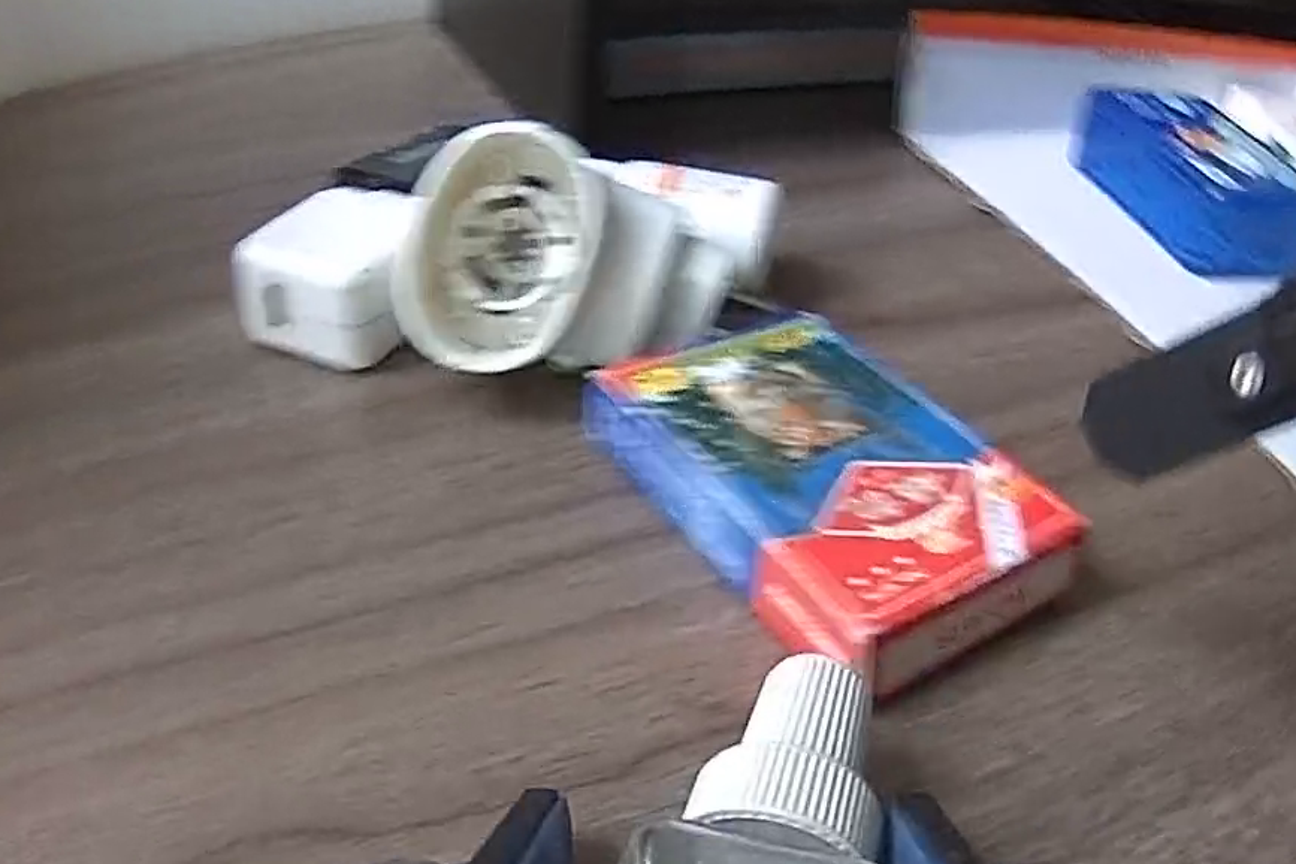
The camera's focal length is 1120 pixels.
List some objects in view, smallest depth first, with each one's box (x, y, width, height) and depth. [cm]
1. red and blue box: [583, 315, 504, 380]; 19.4 cm
2. white round plug: [392, 121, 219, 253]; 22.1 cm
3. white power adapter: [232, 187, 185, 184]; 23.2 cm

